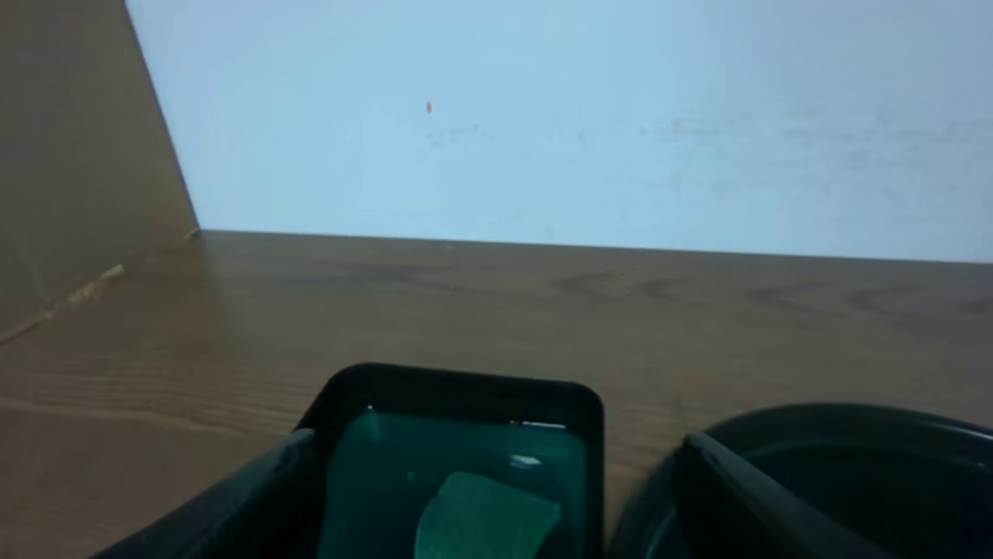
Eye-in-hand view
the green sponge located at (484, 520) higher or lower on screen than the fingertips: lower
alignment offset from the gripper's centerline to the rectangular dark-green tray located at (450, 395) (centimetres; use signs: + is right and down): -3, 16
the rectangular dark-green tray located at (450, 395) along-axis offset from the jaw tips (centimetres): 21
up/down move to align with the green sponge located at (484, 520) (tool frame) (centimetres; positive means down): 16
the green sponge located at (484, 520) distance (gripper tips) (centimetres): 19
